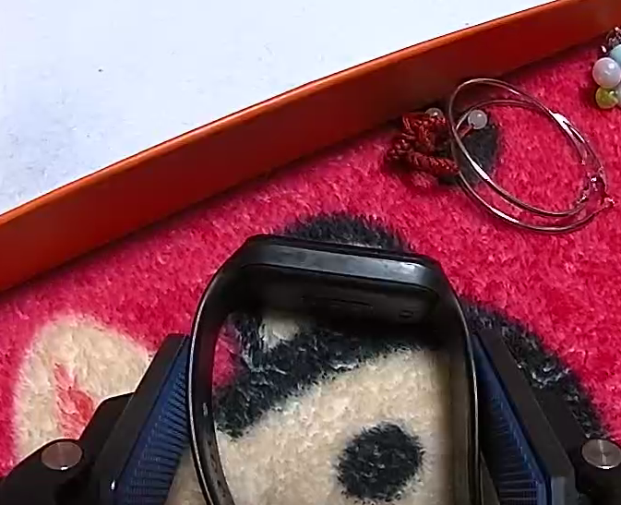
What distance is there between the surface at (598, 104) and the surface at (560, 87)? Use a full sentence.
A string stretched from the surface at (598, 104) to the surface at (560, 87) would measure 0.6 inches.

Please tell me whether the surface at (144, 39) or the surface at (292, 369) is farther from the camera. Use a full sentence.
From the camera's viewpoint, the farther of the surface at (144, 39) and the surface at (292, 369) is the surface at (144, 39).

Could you figure out which of the surface at (598, 104) and the surface at (584, 483) is farther away? Use a full sentence.
Of the pair the surface at (598, 104) and the surface at (584, 483), the one farther out is the surface at (598, 104).

Measure the surface at (144, 39) to the surface at (292, 369), straight line. Use a full sentence.
Measured in 3D, the distance from the surface at (144, 39) to the surface at (292, 369) is 4.5 inches.

Report the point-to-point distance between the surface at (416, 138) and the surface at (584, 483). Use a full sentence.
Measured point to point, the surface at (416, 138) and the surface at (584, 483) are 3.8 inches apart.

Does the surface at (416, 138) or the surface at (560, 87) sit farther from the camera? Use a full sentence.
Ranking the surface at (416, 138) and the surface at (560, 87) by depth, the farther comes out as the surface at (560, 87).

How far is the surface at (327, 100) from me, looking through this camera? Tell me briefly.
The depth of the surface at (327, 100) is 5.1 inches.

